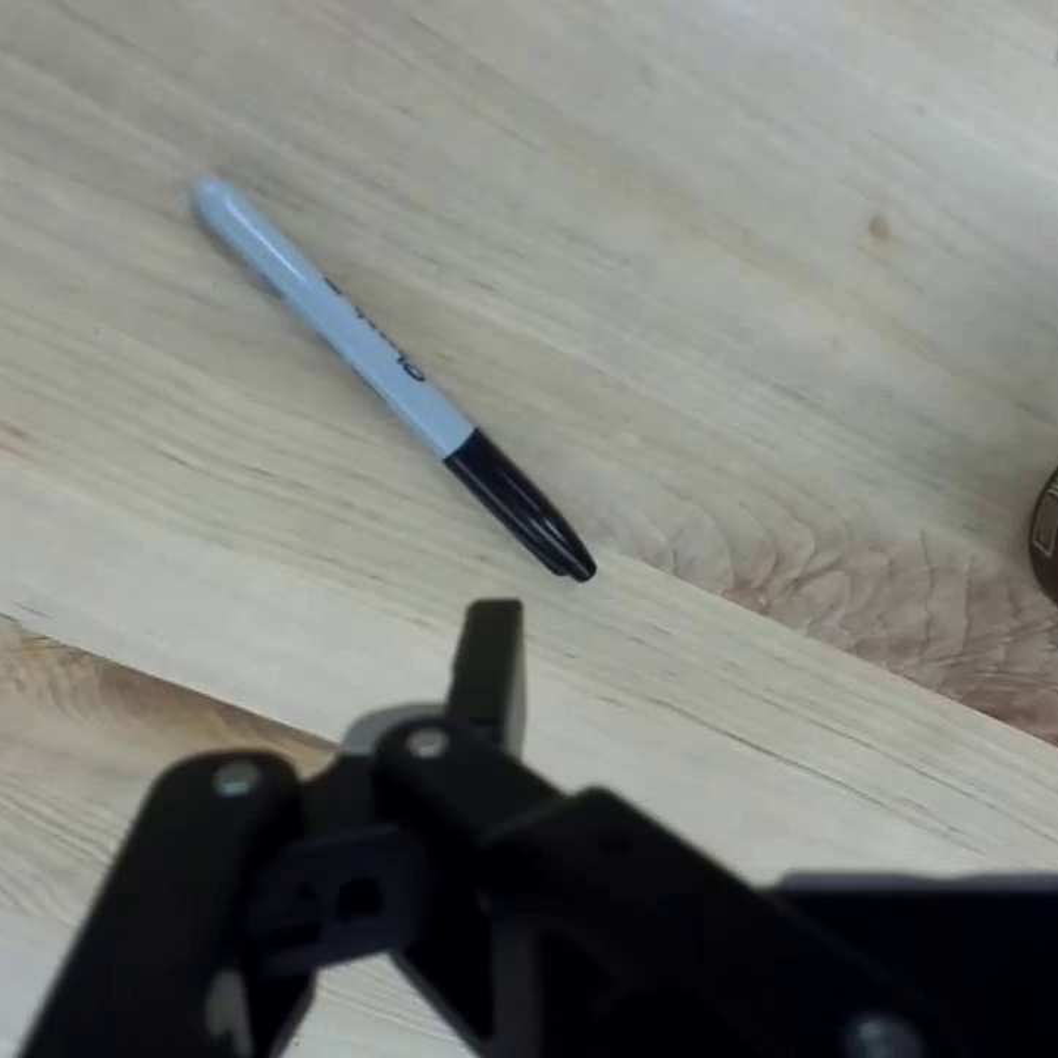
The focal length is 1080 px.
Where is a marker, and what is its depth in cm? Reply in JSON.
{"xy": [443, 428], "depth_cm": 27.5}
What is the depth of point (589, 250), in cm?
27.6
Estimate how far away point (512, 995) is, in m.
0.098
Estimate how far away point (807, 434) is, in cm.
29.8
